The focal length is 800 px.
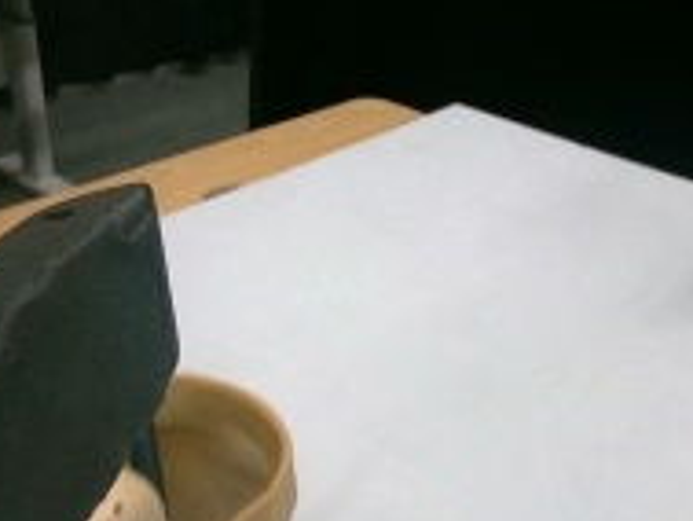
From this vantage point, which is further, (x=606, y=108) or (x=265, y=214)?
(x=606, y=108)

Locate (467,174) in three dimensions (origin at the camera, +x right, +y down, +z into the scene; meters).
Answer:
(0.091, -0.064, 0.585)

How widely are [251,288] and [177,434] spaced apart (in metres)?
0.188

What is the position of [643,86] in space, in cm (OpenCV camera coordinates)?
(37.0, -21.8, 94.4)

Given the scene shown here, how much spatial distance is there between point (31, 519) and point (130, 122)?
2423 mm

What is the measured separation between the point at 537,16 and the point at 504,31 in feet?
0.221

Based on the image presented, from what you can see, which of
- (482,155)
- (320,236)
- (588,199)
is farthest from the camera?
(482,155)

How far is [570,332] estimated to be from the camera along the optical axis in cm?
41.4

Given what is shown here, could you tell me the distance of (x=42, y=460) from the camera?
0.230 feet

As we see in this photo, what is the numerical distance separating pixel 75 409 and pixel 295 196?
0.461 metres

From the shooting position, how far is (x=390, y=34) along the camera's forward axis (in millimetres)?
1332

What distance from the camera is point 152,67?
275.3 cm

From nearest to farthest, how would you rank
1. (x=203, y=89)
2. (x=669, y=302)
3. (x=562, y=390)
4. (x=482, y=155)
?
(x=562, y=390) < (x=669, y=302) < (x=482, y=155) < (x=203, y=89)

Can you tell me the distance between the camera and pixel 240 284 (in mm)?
438

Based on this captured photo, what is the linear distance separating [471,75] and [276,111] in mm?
599

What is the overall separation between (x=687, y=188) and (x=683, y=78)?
369mm

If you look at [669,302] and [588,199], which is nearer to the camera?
[669,302]

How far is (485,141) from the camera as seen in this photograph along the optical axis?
64.8 centimetres

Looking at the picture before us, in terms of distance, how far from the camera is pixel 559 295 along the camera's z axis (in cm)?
44.5

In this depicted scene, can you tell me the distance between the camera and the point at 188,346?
0.388 m

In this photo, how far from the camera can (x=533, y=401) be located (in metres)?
0.362

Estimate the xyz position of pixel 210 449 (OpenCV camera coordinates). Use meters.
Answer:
(-0.039, 0.056, 0.250)

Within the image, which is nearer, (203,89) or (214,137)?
(214,137)
